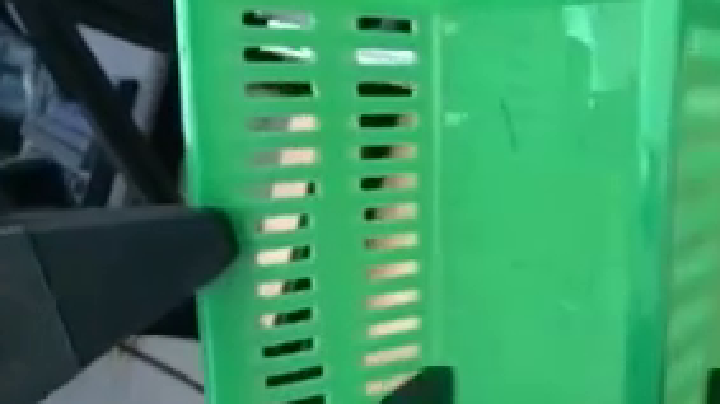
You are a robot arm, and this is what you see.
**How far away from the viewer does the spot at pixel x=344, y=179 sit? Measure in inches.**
Maybe 7.7 in.

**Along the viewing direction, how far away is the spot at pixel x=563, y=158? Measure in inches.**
The depth is 7.2 in.

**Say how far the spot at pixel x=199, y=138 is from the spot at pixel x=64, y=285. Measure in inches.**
The distance is about 1.5 in.

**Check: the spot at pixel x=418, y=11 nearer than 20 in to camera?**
yes

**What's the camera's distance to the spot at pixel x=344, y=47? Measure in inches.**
Around 7.7 in.

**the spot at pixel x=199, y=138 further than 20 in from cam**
no

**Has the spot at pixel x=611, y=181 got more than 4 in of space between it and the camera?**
yes

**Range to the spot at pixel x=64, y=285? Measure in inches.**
Close to 6.9 in.

